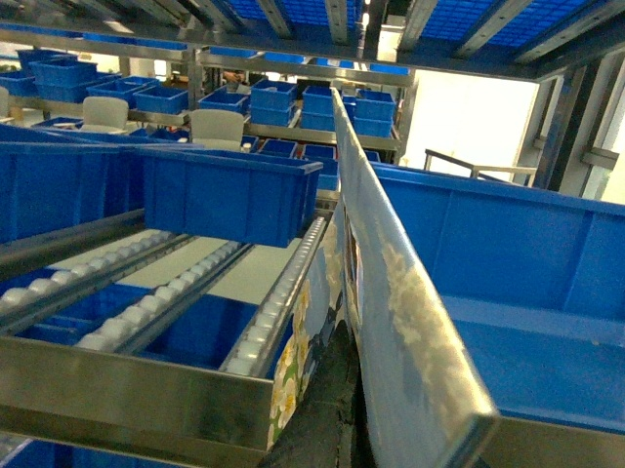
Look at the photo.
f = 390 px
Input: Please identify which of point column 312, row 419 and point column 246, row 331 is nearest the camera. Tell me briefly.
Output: Going with point column 312, row 419.
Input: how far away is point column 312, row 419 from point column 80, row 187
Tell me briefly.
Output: Close to 785 mm.
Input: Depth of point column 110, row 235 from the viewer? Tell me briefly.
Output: It's 770 mm away.
